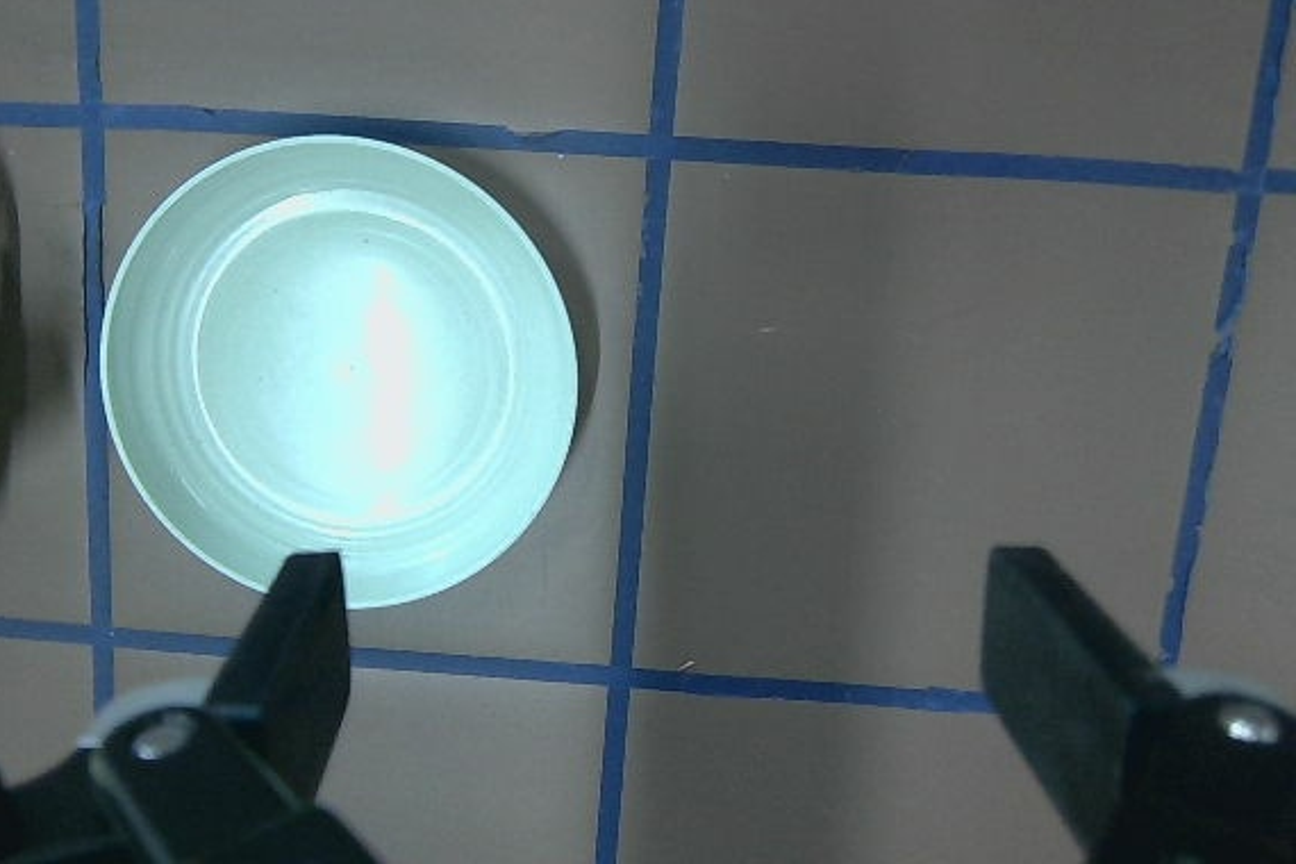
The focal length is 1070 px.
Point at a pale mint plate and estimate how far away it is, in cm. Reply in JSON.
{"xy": [342, 367], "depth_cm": 45.1}
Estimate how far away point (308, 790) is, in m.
0.12
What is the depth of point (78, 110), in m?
0.44
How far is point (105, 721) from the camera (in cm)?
49.6
